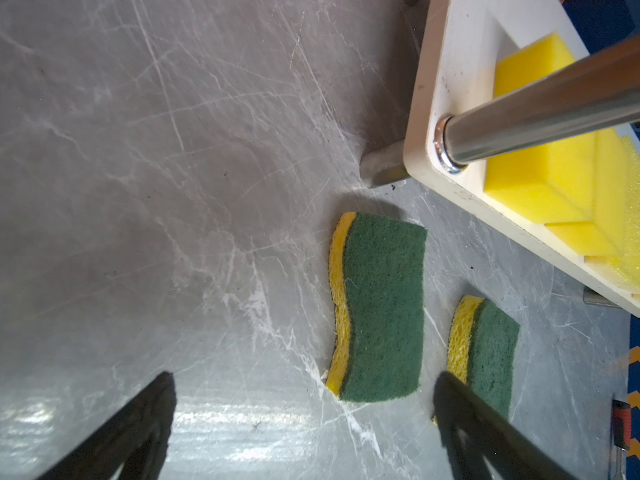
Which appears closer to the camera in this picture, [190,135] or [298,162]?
[190,135]

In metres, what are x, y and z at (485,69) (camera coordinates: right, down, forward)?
(0.103, -0.101, 0.173)

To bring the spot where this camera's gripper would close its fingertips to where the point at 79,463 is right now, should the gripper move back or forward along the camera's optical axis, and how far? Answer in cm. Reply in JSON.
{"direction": "back", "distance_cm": 3.9}

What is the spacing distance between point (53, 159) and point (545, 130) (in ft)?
0.68

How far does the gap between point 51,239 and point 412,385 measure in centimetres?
22.2

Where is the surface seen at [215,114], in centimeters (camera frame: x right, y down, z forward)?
(-5.9, -6.6, 14.8)

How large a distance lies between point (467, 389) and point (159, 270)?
13.8 cm

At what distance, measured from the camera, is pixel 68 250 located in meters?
0.11

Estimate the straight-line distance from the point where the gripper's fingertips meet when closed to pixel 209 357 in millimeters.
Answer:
75

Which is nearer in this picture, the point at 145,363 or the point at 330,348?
the point at 145,363

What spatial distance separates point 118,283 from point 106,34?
11.1cm

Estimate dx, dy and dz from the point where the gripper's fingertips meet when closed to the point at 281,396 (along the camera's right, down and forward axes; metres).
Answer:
(-0.018, 0.041, 0.073)

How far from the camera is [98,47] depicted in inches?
4.71

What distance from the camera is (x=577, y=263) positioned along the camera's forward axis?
0.813 feet

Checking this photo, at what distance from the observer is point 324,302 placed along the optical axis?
185 mm

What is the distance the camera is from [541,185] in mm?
148

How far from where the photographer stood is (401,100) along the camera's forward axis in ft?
0.75

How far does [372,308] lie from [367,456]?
111mm

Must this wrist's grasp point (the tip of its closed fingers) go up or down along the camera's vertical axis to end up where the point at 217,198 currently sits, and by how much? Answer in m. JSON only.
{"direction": "up", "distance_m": 0.071}

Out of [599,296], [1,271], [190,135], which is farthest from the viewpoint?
[599,296]

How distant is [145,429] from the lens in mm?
74

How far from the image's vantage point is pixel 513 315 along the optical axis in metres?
0.32

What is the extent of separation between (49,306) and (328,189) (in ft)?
0.51

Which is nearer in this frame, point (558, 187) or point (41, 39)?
point (41, 39)

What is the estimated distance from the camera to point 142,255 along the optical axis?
0.422 feet

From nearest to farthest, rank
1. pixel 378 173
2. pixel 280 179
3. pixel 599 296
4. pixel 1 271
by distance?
pixel 1 271 < pixel 280 179 < pixel 378 173 < pixel 599 296

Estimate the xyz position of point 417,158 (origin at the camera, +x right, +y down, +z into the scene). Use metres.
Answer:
(0.052, -0.041, 0.147)
